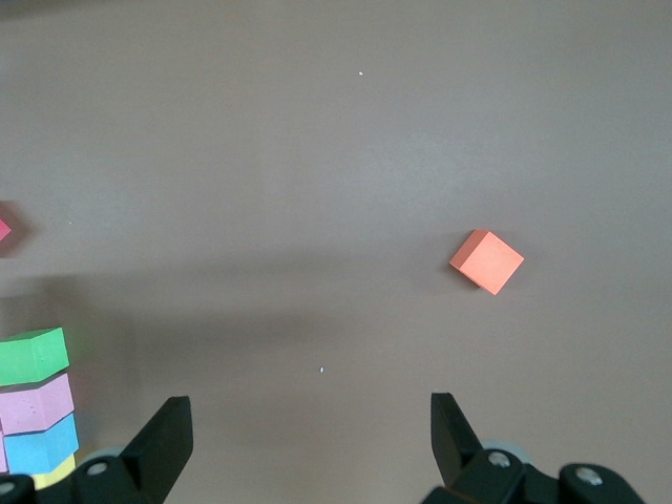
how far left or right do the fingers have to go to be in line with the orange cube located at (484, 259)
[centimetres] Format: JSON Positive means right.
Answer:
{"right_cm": 20.4}
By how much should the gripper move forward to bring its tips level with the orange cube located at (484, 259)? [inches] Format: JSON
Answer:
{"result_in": 14.4}
